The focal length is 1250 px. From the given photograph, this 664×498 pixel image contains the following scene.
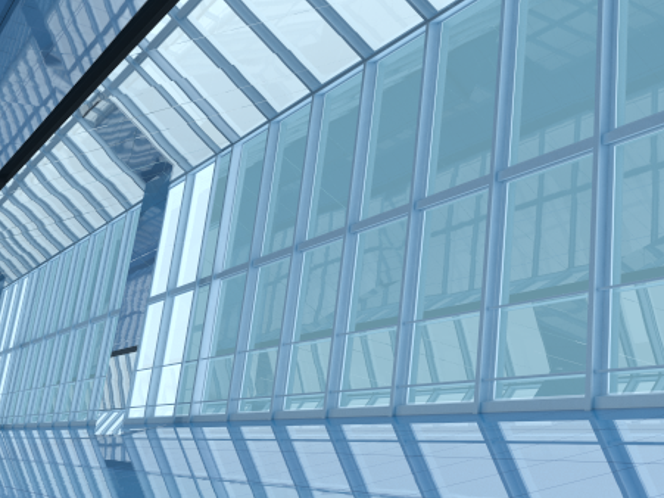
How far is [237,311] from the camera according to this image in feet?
129

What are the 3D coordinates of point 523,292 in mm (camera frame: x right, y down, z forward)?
(5743, 1206, 38872)

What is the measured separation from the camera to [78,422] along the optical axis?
100 ft

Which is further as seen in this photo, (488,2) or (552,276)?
(488,2)

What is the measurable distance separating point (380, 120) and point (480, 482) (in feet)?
107

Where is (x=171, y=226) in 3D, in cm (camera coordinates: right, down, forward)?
(-282, -46, 2290)

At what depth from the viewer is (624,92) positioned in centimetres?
4389

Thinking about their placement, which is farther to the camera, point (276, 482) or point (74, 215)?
point (74, 215)

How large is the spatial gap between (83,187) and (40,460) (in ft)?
15.7

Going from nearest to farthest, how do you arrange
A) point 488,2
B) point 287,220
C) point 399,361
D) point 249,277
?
point 399,361 → point 249,277 → point 287,220 → point 488,2

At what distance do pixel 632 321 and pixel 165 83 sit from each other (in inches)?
1190

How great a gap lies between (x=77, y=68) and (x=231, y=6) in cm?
178

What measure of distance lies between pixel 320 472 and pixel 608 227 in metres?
3.38

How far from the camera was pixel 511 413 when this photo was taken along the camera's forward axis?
482 inches

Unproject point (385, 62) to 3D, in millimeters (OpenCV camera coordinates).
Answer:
(1711, -5992, 40998)

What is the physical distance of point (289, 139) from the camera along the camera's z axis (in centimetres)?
4077

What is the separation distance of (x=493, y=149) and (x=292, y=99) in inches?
247

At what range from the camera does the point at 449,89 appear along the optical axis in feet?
134

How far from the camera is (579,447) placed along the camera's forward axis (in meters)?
8.58

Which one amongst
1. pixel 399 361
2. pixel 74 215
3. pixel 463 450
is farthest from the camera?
pixel 74 215

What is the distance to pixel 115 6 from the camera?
973cm

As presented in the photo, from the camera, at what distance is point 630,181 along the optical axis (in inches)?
1680

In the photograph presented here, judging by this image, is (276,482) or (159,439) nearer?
(276,482)
